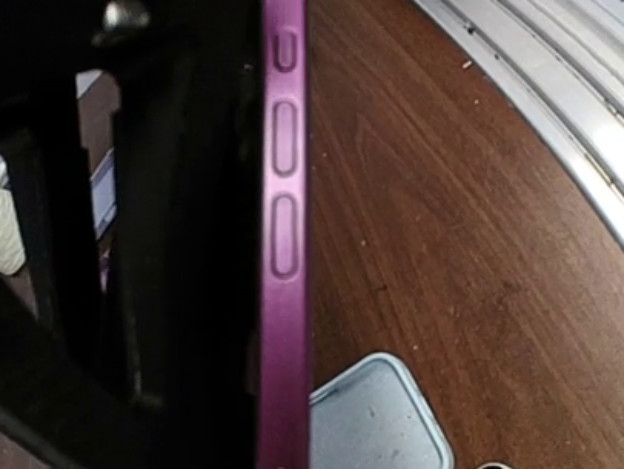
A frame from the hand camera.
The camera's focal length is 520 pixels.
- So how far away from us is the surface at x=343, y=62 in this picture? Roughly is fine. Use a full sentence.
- The range from the camera to the surface at x=343, y=62 is 381mm.
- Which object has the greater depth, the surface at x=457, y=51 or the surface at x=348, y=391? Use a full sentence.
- Between the surface at x=457, y=51 and the surface at x=348, y=391, the more distant from the lens is the surface at x=457, y=51.
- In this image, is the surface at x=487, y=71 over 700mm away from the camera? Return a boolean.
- false
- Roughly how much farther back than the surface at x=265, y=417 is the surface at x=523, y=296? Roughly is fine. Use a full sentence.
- In this image, the surface at x=523, y=296 is behind the surface at x=265, y=417 by roughly 172mm.
